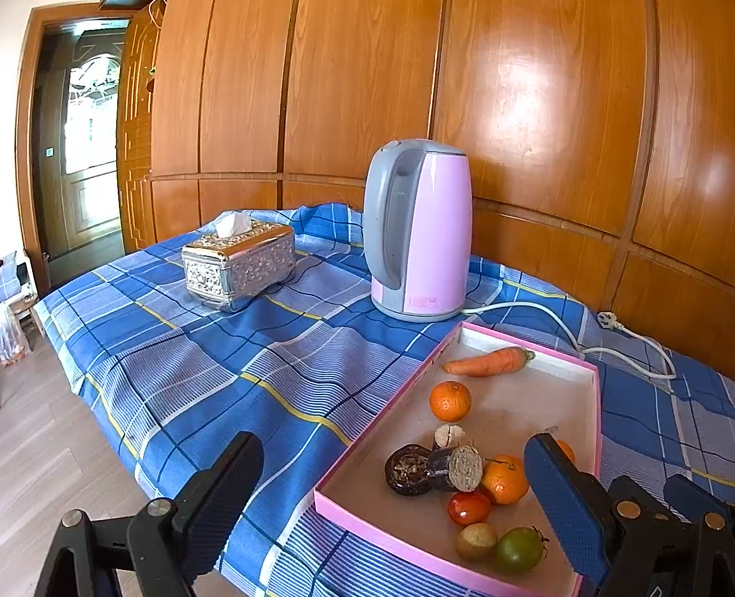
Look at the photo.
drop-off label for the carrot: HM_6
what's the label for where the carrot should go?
HM_6
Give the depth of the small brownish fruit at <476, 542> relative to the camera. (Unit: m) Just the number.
0.172
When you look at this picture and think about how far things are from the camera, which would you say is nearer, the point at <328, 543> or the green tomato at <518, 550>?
green tomato at <518, 550>
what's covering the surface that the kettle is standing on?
it's covered with a blue plaid cloth that has white and yellow lines.
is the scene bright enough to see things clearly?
yes, it's well lit and the objects are easy to make out.
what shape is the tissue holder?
a rectangular box
